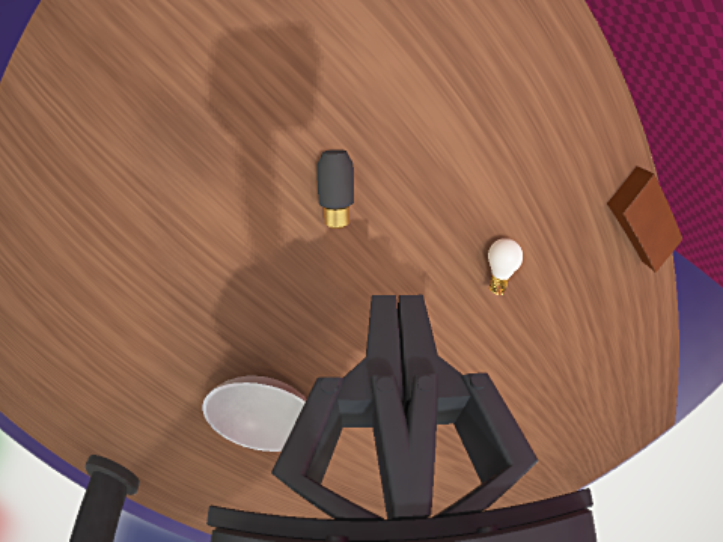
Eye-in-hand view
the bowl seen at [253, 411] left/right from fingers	110 mm left.
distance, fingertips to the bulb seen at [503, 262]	110 mm.
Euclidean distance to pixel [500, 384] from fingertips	224 mm.
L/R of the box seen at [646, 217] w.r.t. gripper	Right.
